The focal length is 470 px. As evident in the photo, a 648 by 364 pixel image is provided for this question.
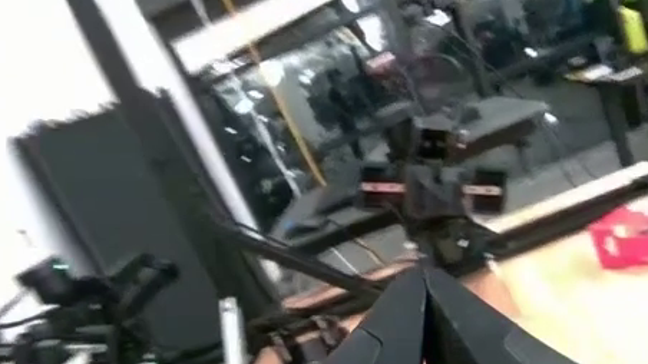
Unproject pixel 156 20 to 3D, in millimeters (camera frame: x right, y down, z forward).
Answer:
(-1327, -1294, 3987)

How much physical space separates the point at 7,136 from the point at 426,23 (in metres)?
2.85

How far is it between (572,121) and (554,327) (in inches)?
130.81

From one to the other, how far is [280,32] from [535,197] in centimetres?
237.8

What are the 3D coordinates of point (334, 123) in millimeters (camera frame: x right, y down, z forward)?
(102, -478, 3907)

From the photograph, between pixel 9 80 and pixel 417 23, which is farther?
pixel 417 23

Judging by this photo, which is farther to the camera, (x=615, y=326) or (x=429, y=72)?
(x=429, y=72)

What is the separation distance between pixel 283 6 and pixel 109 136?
1.66 m

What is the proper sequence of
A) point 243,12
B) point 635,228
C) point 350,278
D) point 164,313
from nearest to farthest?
point 635,228
point 350,278
point 164,313
point 243,12

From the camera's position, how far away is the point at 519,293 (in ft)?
1.98

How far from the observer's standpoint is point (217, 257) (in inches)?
30.54

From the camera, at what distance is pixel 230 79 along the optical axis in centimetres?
398.8

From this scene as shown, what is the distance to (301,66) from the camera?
153.28 inches

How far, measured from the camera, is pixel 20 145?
3052 mm

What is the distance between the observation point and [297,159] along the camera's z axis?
400.1cm

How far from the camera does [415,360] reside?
6.1 centimetres

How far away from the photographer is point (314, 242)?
1136mm

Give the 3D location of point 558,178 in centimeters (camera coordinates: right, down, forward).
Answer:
(175.3, -3.0, 328.5)

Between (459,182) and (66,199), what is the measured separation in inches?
119.27

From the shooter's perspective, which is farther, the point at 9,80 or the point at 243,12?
the point at 243,12

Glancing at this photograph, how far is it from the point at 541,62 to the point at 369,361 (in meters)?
3.79

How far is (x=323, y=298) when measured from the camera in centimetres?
85.6

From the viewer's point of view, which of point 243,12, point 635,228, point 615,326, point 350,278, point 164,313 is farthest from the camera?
point 243,12
